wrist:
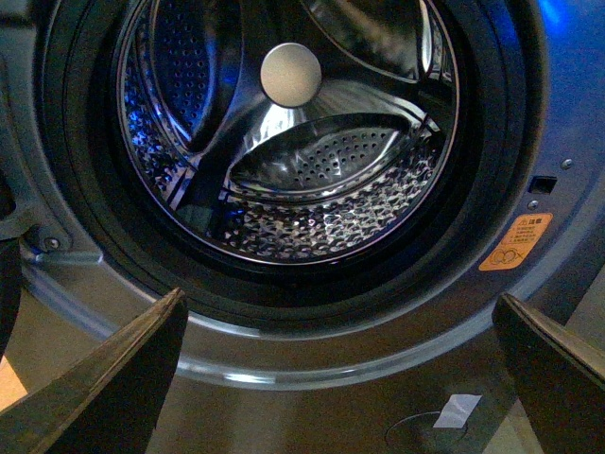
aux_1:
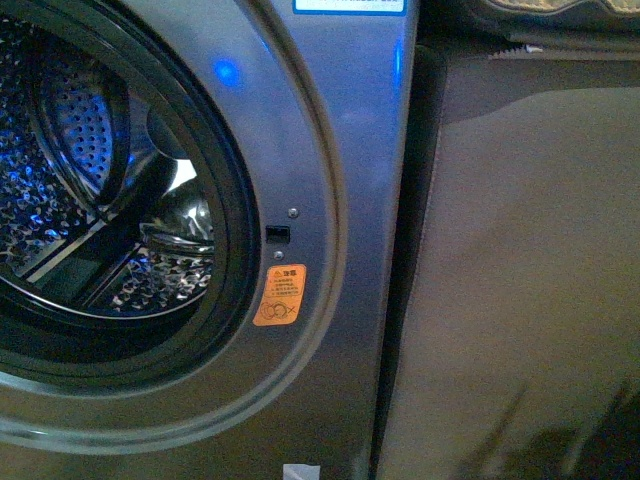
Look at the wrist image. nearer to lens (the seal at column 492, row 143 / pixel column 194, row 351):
seal at column 492, row 143
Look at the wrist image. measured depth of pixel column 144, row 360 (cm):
7.6
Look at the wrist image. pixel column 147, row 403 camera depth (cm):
8.0
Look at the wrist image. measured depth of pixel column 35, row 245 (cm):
32.2
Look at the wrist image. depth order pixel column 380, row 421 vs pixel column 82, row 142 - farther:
pixel column 380, row 421
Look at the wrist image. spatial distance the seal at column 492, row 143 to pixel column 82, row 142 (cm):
30.7
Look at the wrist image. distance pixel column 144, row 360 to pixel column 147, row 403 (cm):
1.1
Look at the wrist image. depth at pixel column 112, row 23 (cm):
24.3
